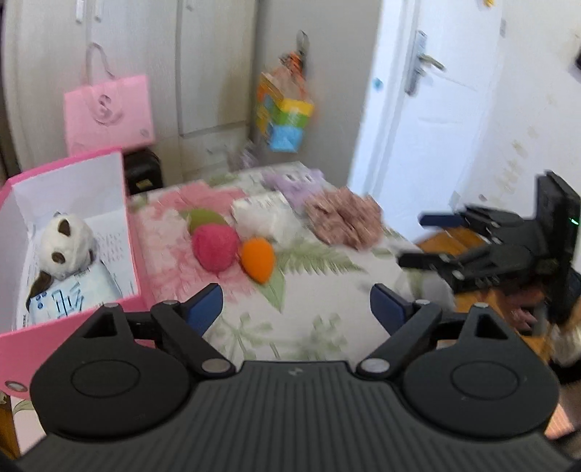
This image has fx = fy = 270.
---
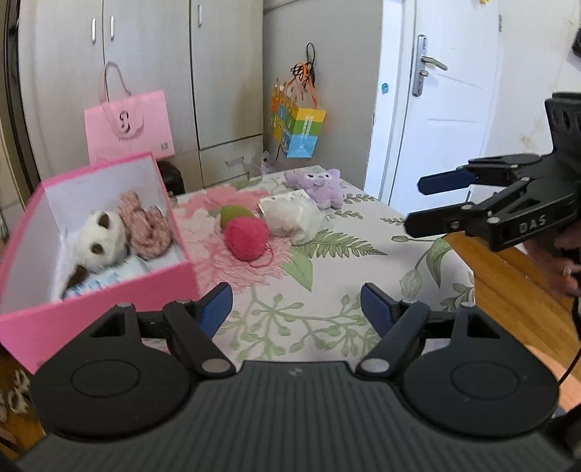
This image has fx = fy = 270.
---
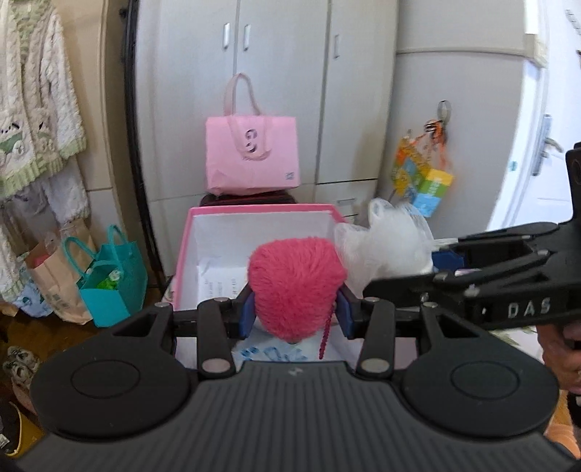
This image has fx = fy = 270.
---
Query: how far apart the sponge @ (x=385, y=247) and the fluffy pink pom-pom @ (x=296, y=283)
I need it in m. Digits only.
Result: 0.053
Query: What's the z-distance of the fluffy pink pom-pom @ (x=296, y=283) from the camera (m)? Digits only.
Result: 0.127
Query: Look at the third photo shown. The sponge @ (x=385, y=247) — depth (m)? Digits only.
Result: 0.142
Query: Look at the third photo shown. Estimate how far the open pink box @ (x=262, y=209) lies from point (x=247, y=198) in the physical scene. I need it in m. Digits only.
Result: 0.579
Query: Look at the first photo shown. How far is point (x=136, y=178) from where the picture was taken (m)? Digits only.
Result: 0.774
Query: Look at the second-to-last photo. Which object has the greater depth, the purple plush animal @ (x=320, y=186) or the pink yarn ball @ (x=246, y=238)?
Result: purple plush animal
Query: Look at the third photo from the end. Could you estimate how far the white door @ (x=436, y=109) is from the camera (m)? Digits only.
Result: 0.862
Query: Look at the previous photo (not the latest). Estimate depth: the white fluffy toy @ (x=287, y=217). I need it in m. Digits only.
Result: 0.355
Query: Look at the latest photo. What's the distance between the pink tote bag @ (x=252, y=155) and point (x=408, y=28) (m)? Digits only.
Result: 0.920
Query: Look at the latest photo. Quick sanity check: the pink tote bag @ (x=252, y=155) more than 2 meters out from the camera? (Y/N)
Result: N
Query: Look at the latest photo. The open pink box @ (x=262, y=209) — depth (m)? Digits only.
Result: 0.369
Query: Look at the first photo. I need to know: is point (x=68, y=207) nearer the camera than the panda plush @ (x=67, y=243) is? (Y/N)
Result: N
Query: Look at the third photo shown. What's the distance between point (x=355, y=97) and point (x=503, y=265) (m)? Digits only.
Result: 1.097
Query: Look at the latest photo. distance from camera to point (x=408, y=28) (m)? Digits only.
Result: 0.891
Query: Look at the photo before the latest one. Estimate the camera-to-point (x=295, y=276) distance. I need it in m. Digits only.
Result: 0.323
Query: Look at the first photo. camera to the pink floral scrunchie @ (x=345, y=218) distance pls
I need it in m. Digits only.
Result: 0.374
